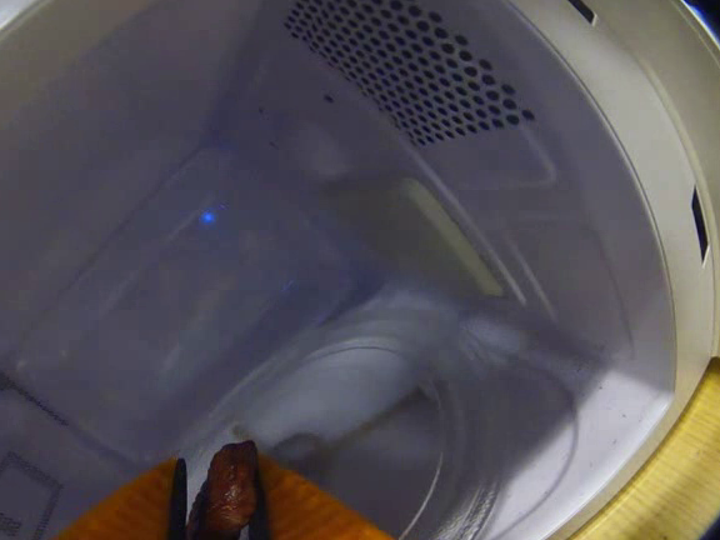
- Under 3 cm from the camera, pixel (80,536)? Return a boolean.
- False
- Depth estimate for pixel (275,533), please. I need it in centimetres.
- I'd estimate 8.3 cm.
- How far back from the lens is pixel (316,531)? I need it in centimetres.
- I'd estimate 8.5 cm.
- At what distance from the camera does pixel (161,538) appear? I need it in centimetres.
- That's 7.1 cm.
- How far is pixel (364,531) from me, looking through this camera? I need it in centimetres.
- It's about 8.7 cm away.
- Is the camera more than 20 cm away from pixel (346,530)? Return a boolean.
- False
